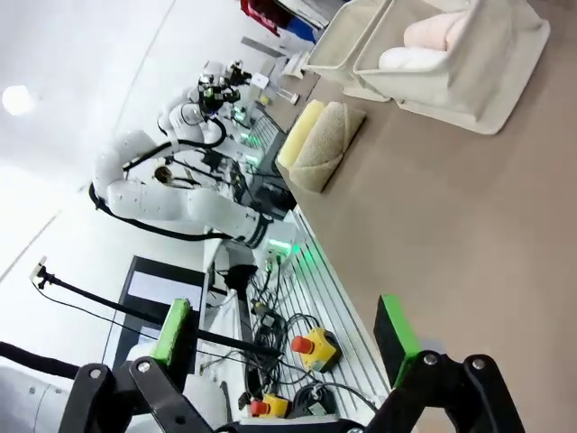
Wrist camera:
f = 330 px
How far back from the lens is the spot at (381, 24), in cm? Format: JSON
Answer: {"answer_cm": 52.3}
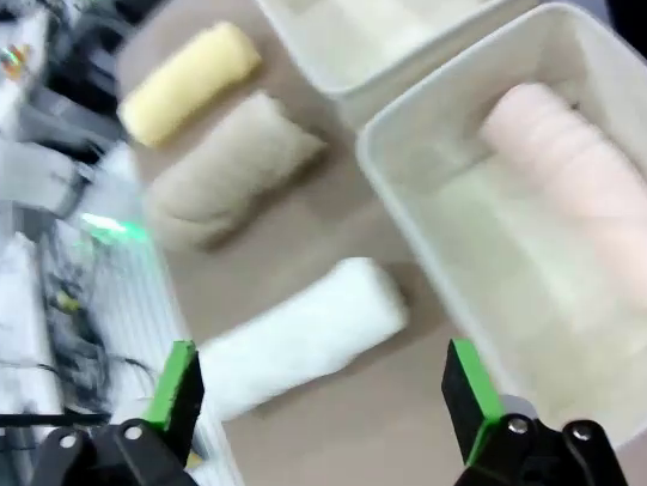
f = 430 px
How far back from the lens is the spot at (99, 19), in cm? Format: JSON
Answer: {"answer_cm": 146.2}
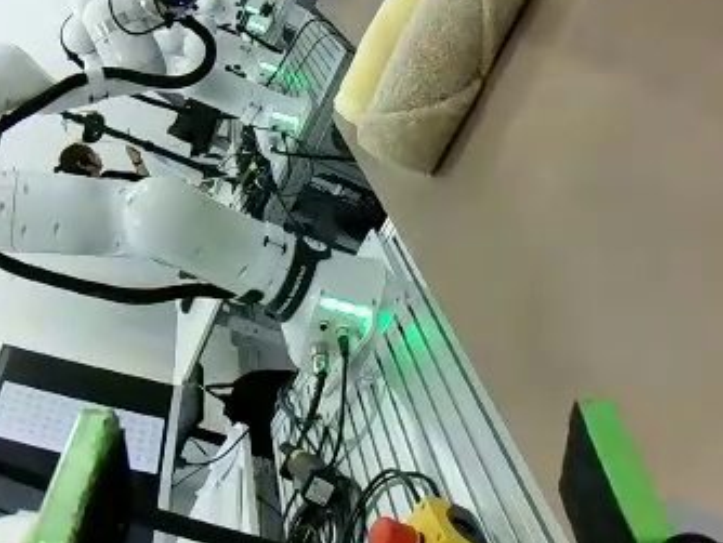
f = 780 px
How far back from the lens is the spot at (522, 347), in cm? Format: JSON
Answer: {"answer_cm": 51.9}
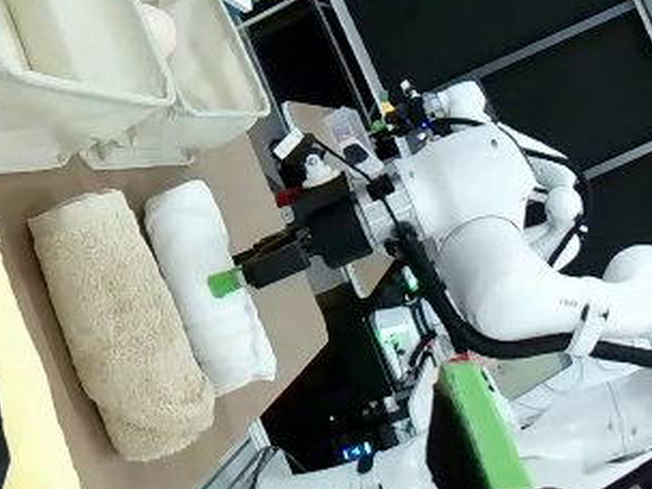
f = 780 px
How far back from the lens is the spot at (271, 260), in cm? Format: JSON
Answer: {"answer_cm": 77.9}
